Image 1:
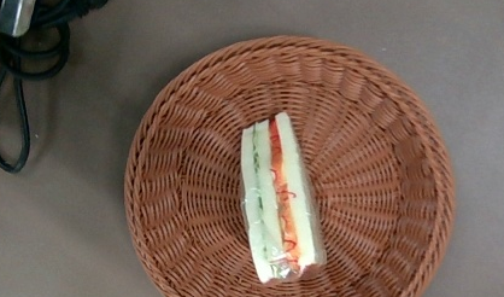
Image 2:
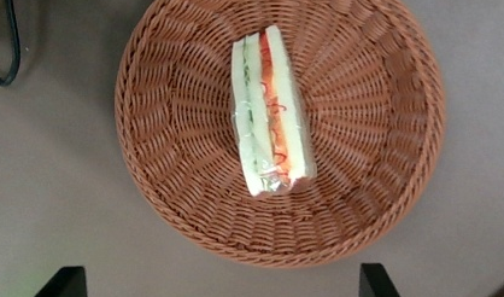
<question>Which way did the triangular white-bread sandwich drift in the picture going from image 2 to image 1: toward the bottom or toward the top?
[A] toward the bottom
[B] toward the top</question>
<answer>A</answer>
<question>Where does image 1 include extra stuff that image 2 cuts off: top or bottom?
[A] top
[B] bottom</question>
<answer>A</answer>
